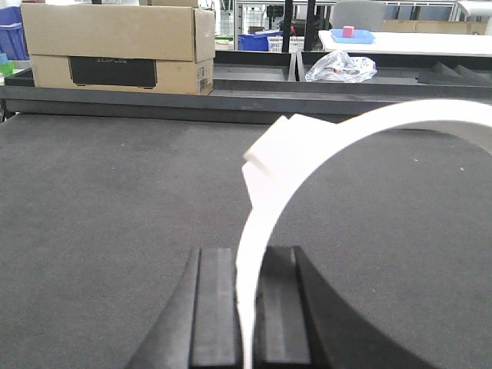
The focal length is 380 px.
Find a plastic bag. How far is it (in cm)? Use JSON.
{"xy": [338, 67], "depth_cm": 174.9}
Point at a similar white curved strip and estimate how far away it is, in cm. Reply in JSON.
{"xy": [370, 124], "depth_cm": 11.6}
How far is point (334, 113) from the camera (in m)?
1.027
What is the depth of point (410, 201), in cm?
73.7
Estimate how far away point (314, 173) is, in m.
0.830
